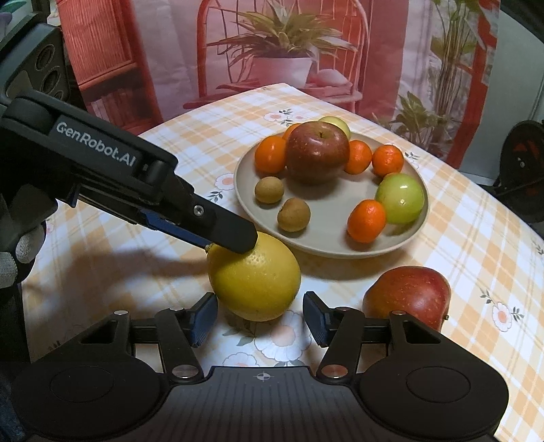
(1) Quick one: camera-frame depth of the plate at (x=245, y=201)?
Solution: Roughly 232 millimeters.
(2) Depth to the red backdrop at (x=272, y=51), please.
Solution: Depth: 475 millimeters.
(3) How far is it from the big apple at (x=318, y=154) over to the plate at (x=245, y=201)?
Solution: About 79 millimeters apart.
